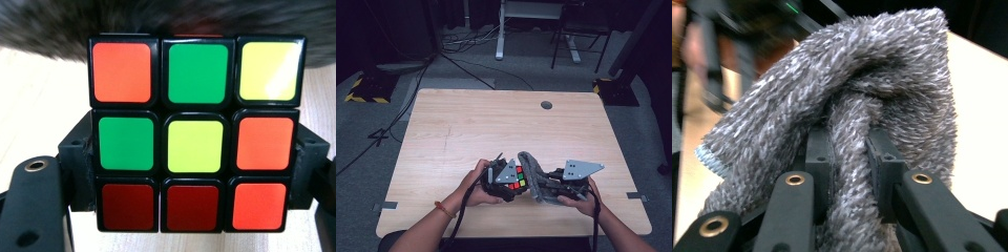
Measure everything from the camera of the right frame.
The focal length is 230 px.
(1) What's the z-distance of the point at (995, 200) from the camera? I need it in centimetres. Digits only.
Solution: 23.8
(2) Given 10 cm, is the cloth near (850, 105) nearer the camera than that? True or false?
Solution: true
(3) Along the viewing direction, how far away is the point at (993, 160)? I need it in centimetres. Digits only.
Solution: 27.9
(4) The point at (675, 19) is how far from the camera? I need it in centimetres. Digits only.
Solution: 21.1
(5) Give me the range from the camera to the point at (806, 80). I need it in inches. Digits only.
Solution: 3.0
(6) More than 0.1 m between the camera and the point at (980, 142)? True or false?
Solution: true
